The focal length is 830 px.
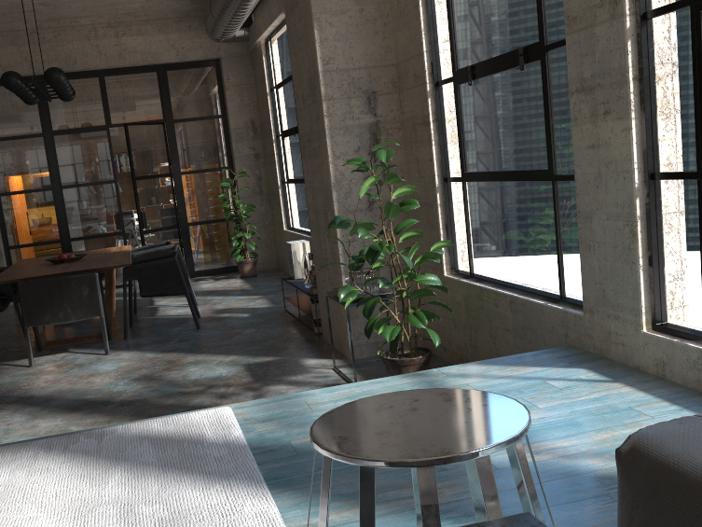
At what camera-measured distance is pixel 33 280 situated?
7886 mm

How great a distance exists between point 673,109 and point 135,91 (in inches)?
386

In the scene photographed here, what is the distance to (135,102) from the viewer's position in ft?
38.9

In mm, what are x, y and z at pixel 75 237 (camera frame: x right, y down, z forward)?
(-3974, -378, 11804)

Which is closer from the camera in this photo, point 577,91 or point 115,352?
point 577,91

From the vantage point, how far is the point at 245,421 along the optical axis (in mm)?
3404

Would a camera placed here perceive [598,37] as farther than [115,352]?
No

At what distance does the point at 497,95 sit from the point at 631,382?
1952mm

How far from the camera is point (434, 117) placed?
5.54 metres

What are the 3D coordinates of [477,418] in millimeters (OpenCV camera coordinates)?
(254, 311, 1663)

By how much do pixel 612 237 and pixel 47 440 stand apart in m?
2.56

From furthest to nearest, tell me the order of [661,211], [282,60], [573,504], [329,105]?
[282,60] > [329,105] > [661,211] > [573,504]

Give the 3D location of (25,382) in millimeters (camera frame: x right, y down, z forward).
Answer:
(-2633, 964, 6546)

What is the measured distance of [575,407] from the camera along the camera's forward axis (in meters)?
3.15

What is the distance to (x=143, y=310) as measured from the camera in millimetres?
9692

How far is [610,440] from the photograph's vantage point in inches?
109

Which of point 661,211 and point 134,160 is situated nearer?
point 661,211

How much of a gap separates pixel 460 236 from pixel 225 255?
7.39 meters

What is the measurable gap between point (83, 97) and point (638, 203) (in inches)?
387

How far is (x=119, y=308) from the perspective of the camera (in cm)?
1004

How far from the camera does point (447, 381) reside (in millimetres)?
3688

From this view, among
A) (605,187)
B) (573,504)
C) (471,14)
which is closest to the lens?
(573,504)

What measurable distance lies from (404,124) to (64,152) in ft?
23.6
